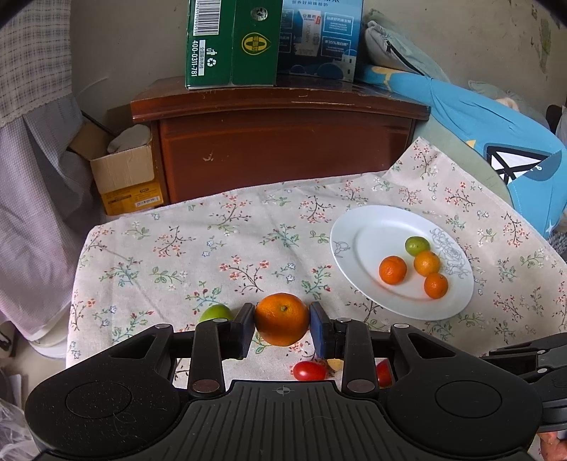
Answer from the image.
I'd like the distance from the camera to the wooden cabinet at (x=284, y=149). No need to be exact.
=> Around 38 cm.
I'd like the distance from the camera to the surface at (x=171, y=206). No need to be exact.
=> Around 36 cm.
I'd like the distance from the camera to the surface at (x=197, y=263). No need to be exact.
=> Around 29 cm.
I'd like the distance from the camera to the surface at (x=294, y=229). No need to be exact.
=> Around 35 cm.
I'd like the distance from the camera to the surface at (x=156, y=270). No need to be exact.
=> Around 28 cm.
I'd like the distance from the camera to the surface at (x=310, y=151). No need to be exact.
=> Around 40 cm.
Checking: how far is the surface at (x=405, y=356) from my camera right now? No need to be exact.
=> 7 cm or so.
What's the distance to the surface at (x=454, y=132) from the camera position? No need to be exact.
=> Roughly 36 cm from the viewpoint.
